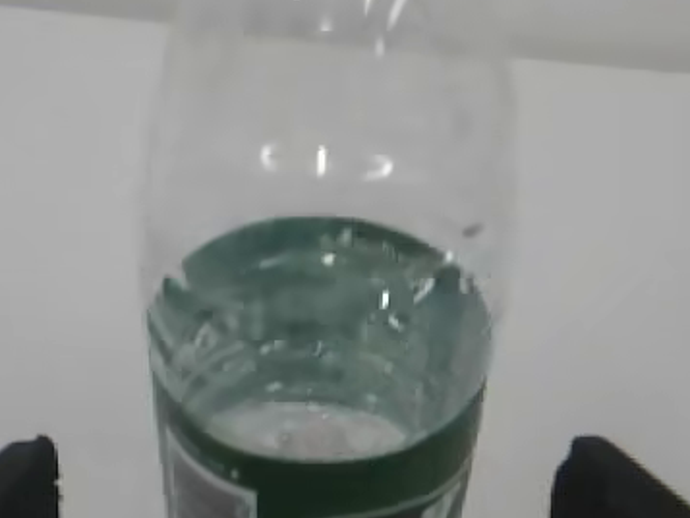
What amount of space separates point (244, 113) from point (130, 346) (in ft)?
0.463

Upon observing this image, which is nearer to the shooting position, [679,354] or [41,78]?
[679,354]

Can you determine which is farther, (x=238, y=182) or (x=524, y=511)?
(x=238, y=182)

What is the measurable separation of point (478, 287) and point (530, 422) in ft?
0.189

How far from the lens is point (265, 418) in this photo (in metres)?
0.144

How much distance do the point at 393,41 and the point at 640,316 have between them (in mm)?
201

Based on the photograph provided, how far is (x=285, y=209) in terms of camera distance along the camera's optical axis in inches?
13.10

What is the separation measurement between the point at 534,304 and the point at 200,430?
17.2 centimetres

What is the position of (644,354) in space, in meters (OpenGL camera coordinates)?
(0.088, -0.028, -0.283)

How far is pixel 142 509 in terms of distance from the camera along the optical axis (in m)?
0.230

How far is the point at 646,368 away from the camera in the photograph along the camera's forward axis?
0.279 meters

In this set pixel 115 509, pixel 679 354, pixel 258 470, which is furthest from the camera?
pixel 679 354

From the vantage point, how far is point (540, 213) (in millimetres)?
339

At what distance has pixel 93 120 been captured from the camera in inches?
14.75

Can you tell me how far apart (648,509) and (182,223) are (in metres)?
0.245

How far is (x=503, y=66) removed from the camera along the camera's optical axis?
430 mm

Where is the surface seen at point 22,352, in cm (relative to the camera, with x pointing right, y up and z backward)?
(-9.3, -2.7, -27.1)

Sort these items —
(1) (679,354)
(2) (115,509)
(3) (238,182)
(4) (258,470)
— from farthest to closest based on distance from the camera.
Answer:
(3) (238,182) > (1) (679,354) > (2) (115,509) > (4) (258,470)

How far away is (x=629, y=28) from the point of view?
0.443 meters

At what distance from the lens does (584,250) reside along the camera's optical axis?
32.2 cm

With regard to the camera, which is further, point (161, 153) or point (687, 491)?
point (161, 153)

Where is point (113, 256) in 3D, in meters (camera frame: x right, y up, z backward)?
(-0.076, 0.001, -0.308)

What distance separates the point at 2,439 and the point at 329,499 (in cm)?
12.9
